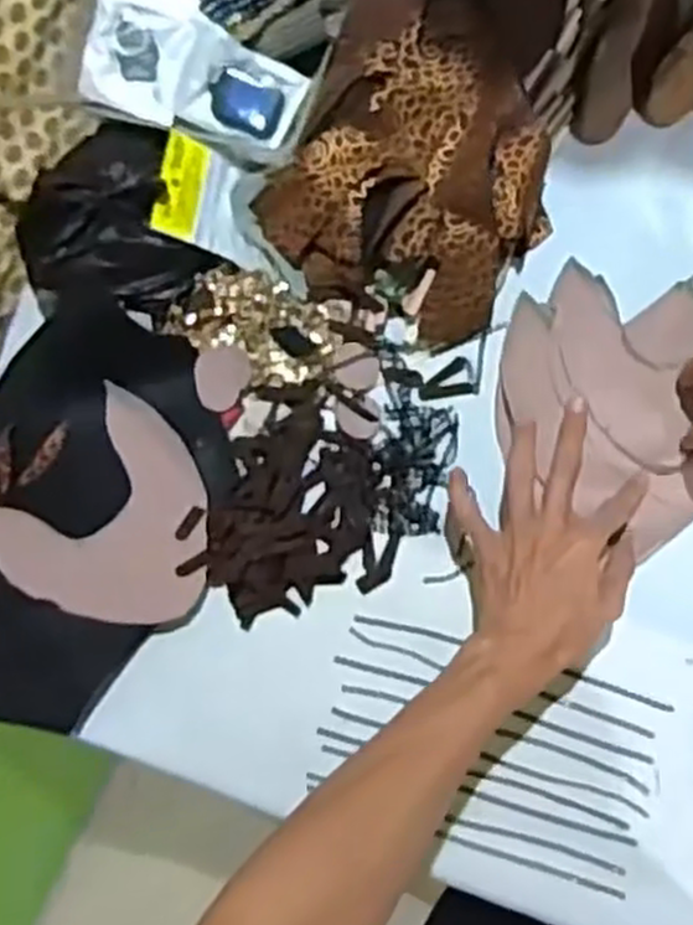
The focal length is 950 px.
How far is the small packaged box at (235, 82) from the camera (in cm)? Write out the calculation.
Endpoints: (193, 49), (304, 103)
Physical size ≈ 9.2 cm
Apparent size = √((304 − 193)² + (103 − 49)²) = 123 px
Depth = focal length × physical size / apparent size = 950 × 9.2 / 123 = 71.1 cm
